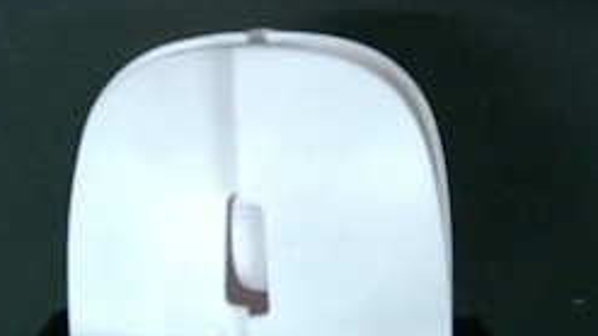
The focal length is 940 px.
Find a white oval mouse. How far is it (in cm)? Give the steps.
Pixel: (262, 305)
Endpoints: (71, 322), (451, 318)
Span in pixels = √((451 - 71)² + (322 - 318)²) = 380 px
Actual span ≈ 5.8 cm
Depth = focal length · actual span / span in pixels = 940 · 5.8 / 380 = 14.3 cm
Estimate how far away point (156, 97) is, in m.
0.140
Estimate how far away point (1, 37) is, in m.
0.187
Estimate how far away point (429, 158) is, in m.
0.138
